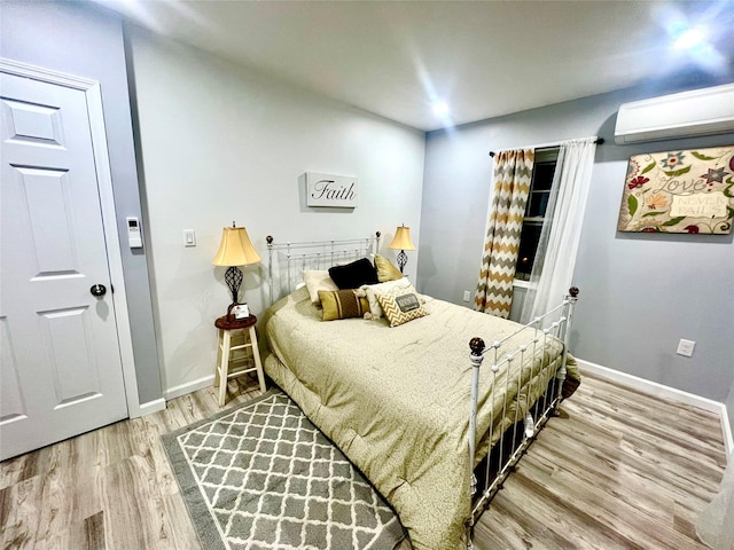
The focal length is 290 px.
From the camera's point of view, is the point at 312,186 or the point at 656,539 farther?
the point at 312,186

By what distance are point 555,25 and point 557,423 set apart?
2.54 metres

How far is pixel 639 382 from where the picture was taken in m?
2.54

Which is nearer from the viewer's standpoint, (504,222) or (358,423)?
(358,423)

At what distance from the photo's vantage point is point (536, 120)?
2.89 meters

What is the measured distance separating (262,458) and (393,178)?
302cm

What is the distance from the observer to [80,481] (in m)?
1.55

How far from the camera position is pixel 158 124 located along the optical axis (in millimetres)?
1945

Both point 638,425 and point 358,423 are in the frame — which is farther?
point 638,425

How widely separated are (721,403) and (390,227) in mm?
3193

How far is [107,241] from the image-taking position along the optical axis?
5.89 ft

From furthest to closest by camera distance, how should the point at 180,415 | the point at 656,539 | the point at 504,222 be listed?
the point at 504,222 → the point at 180,415 → the point at 656,539

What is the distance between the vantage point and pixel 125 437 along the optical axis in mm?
1866

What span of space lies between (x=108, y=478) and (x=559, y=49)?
3.70 metres

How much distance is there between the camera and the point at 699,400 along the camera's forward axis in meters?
2.29

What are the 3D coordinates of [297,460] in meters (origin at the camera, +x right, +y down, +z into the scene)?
(-0.41, 1.09, 1.71)

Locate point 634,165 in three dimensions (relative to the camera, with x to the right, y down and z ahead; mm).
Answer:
(2185, -894, 2381)

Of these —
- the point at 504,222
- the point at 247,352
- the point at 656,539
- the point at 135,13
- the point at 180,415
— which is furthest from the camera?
the point at 504,222

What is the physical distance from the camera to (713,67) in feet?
6.61

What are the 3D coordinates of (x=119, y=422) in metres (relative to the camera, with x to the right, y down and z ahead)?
(-1.68, 1.00, 1.99)

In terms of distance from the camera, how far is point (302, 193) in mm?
2719

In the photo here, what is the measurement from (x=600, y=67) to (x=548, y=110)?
720mm

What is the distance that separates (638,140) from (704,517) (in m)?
2.46
